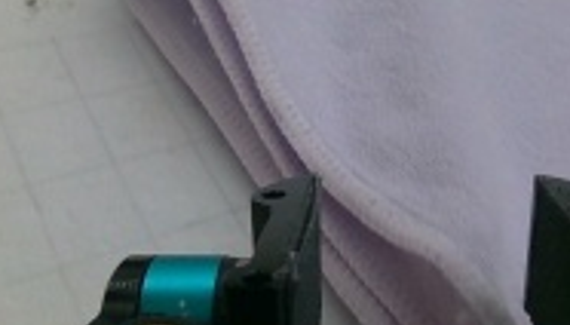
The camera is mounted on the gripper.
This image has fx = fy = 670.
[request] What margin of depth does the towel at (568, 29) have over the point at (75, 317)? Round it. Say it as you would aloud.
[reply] nine centimetres
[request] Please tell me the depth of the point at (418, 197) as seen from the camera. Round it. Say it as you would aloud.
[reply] fourteen centimetres
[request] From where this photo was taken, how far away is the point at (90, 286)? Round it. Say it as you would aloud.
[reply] fourteen centimetres
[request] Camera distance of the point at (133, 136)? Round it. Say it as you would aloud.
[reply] seventeen centimetres
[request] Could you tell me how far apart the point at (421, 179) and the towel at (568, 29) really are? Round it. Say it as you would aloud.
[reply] eleven centimetres
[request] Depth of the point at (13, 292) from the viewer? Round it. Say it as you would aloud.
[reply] thirteen centimetres
